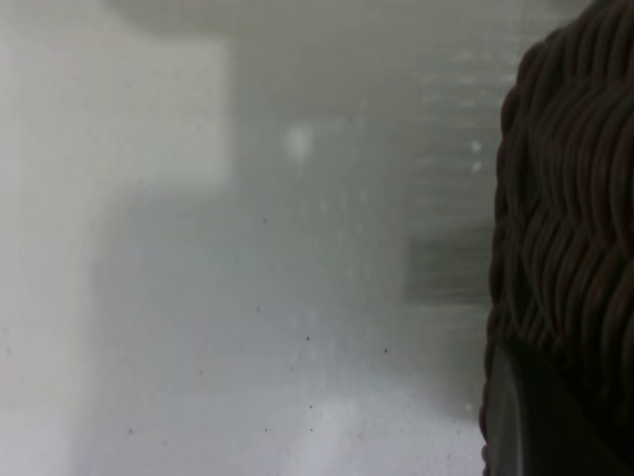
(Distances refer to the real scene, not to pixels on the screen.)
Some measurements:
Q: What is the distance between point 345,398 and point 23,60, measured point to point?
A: roughly 13 cm
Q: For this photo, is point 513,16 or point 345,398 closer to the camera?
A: Closer: point 513,16
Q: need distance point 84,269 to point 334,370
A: They're about 8 cm apart.
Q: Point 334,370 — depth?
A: I'd estimate 19 cm.
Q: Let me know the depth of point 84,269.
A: Estimated at 17 cm.
